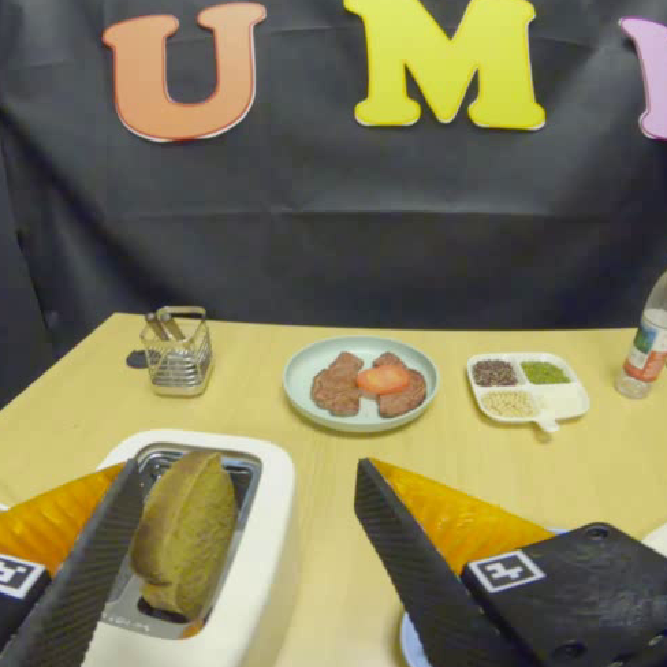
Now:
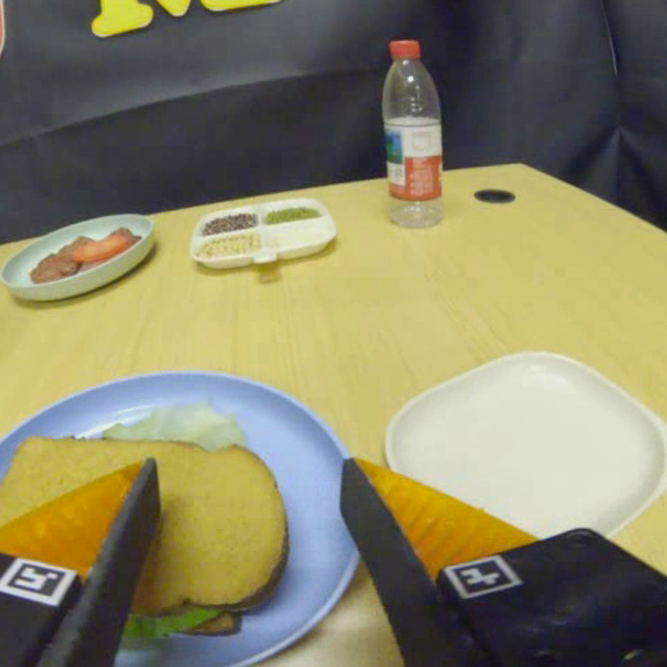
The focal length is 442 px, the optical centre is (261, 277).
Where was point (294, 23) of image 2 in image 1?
[547, 157]
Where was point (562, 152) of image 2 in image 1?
out of view
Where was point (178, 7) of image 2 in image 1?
[446, 113]
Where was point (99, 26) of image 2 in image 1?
[362, 112]
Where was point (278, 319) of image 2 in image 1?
[558, 482]
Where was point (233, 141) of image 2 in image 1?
[474, 263]
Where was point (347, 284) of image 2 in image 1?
[595, 452]
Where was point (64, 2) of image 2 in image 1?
[324, 69]
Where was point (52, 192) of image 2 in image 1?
[286, 276]
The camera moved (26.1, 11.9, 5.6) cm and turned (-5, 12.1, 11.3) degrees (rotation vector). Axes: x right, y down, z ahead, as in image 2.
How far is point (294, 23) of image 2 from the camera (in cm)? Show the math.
In image 1: (547, 157)
Lens distortion: too large to triangulate
Estimated depth ≈ 66.0 cm
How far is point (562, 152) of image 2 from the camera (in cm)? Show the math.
In image 1: out of view, so can't triangulate
Estimated depth ≈ 74.3 cm
